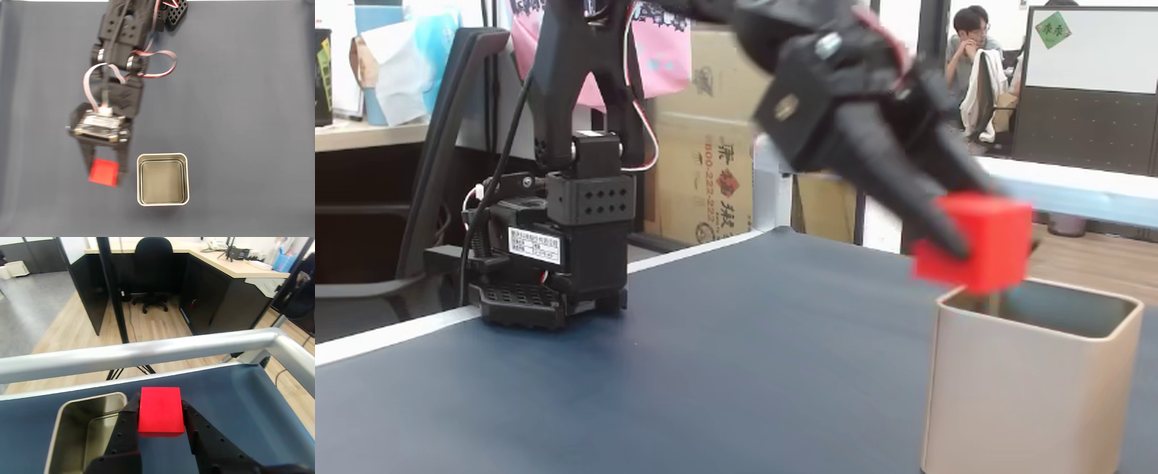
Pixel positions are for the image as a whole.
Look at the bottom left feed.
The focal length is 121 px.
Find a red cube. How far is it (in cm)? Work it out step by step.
Location: (159, 412)
Opposite edges: (139, 412), (182, 412)
Size in pixels = 182 - 139 = 43 px
Actual size ≈ 4.0 cm
Distance = focal length · actual size / size in pixels = 121 · 4.0 / 43 = 11.3 cm
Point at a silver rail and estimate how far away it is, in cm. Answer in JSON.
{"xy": [147, 353], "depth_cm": 20.3}
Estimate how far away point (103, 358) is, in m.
0.198
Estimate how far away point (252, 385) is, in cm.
25.6
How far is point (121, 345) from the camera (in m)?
0.210
